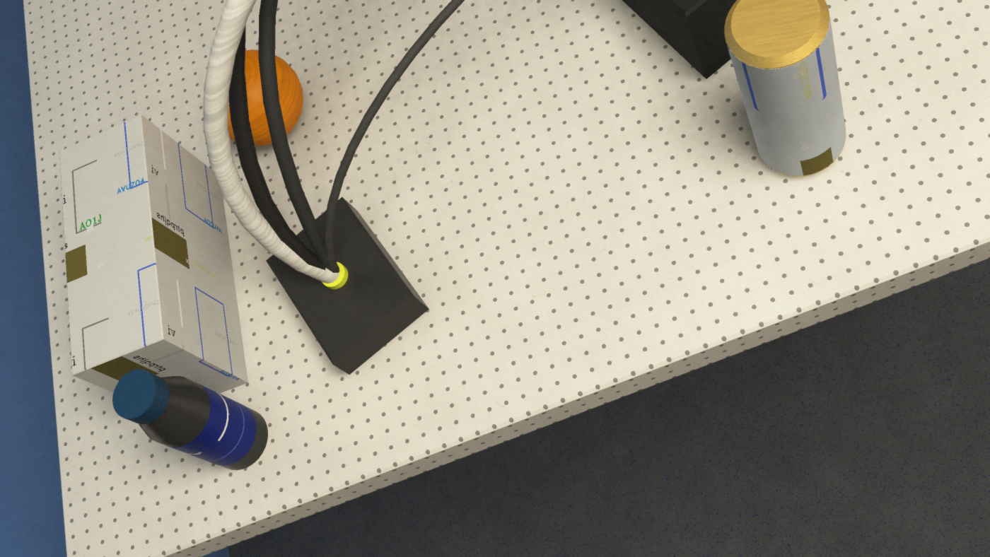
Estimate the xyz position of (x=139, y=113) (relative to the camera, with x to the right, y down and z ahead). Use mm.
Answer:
(-287, -133, 888)

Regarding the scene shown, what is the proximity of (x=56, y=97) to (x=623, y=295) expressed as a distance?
537mm

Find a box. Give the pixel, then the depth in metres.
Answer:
[148,261], 0.699 metres

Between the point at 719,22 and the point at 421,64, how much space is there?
231 mm

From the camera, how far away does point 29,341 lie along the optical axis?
1369 millimetres

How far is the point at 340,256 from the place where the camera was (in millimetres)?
735

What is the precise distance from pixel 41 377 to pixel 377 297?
819mm

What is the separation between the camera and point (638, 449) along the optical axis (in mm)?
1457

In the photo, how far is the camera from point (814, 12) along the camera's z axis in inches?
21.94

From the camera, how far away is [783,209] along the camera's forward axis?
668mm

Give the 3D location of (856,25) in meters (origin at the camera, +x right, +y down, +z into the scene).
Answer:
(0.229, -0.160, 0.696)

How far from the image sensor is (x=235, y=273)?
0.795m

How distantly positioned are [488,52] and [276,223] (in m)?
0.212

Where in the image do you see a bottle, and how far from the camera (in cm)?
(191,418), 66.3 cm

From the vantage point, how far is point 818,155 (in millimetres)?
647

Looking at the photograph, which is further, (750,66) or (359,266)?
(359,266)

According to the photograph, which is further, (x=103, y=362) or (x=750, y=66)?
(x=103, y=362)

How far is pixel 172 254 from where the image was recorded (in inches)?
28.41

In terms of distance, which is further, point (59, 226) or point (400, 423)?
point (59, 226)
